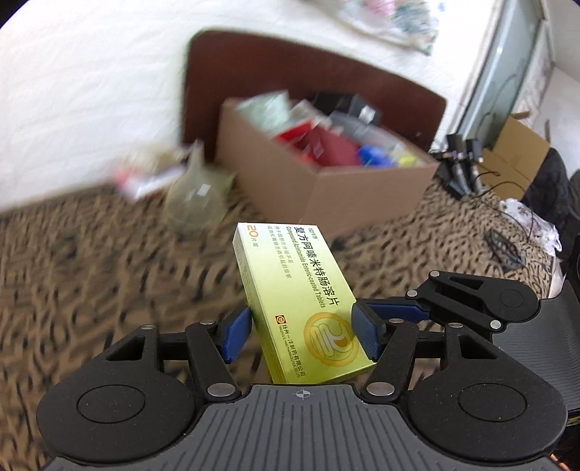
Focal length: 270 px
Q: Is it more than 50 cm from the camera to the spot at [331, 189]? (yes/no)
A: No.
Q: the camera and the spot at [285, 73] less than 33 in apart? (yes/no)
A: Yes.
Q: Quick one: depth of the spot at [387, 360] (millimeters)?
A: Looks like 73 mm.
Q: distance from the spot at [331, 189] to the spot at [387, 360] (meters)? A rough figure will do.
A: My estimate is 0.24 m.
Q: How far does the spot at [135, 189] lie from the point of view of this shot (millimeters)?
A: Roughly 325 mm.
